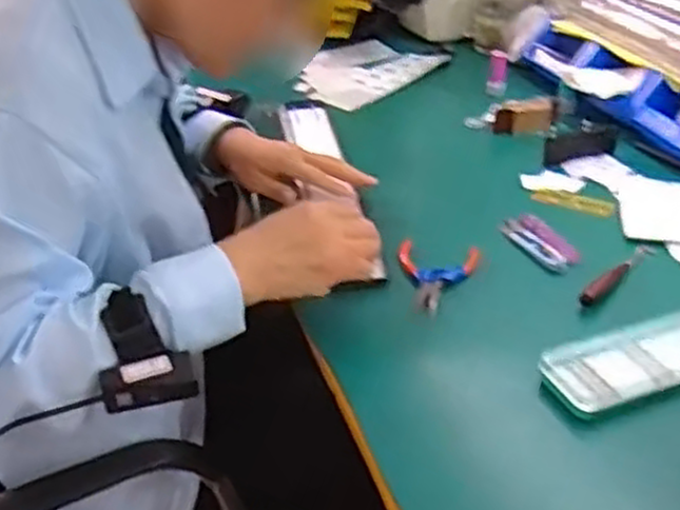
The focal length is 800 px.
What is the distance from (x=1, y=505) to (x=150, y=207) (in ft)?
0.97

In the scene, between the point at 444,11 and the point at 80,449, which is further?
the point at 444,11

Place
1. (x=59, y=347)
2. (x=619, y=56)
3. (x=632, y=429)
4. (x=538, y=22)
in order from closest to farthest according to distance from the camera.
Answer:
1. (x=59, y=347)
2. (x=632, y=429)
3. (x=619, y=56)
4. (x=538, y=22)

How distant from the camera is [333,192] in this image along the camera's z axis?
2.809 ft

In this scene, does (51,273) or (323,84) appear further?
(323,84)

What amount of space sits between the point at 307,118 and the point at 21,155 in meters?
0.53

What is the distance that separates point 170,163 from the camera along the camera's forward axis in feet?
2.52

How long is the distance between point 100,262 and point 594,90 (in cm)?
63.2

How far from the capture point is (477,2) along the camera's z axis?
1.25m

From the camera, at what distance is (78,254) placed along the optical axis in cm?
65.5

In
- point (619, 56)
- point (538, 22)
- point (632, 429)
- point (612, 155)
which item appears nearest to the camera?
point (632, 429)

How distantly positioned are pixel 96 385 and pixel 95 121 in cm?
21.5

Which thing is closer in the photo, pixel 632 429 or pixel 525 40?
pixel 632 429

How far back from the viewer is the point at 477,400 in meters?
0.75

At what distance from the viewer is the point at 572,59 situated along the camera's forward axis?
43.05 inches

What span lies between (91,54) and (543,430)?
51.4 cm

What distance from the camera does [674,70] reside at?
0.96 meters

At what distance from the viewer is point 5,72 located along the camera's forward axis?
57.4cm

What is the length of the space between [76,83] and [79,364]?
0.728 ft

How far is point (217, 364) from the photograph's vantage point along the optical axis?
843 millimetres

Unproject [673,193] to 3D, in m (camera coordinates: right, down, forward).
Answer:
(0.344, -0.064, 0.839)

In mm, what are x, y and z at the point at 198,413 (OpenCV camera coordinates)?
(-149, 168, 839)

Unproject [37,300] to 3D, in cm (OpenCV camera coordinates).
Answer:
(-23.0, 3.5, 60.0)
